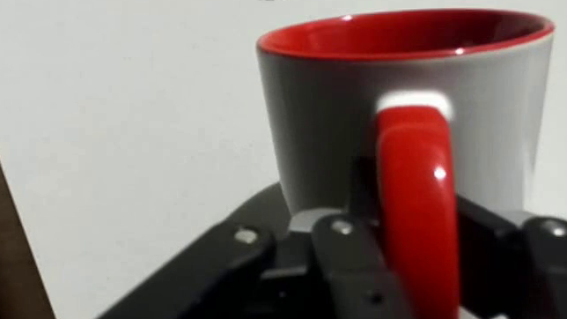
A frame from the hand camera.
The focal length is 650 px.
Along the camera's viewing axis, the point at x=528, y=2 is 280 mm out.
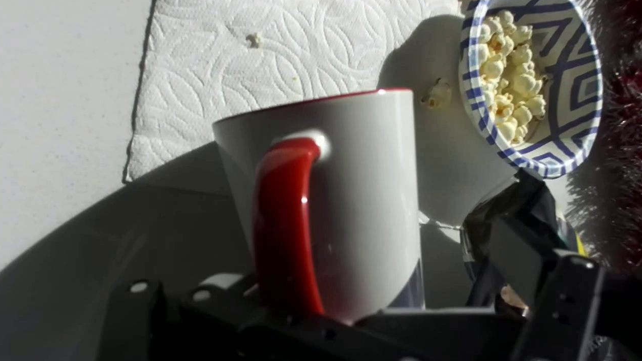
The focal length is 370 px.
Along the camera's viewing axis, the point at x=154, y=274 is 183 mm out.
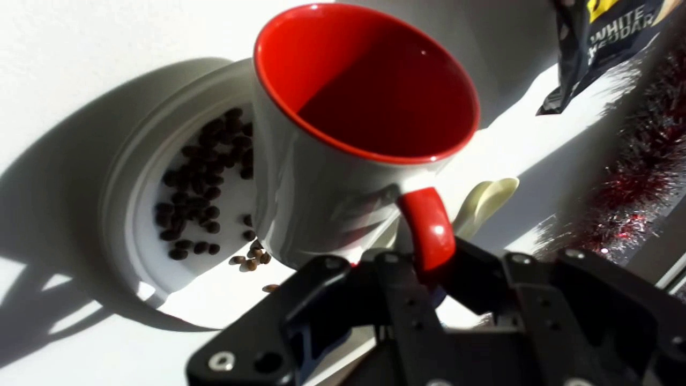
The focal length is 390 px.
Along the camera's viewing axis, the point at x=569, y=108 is 349 mm out.
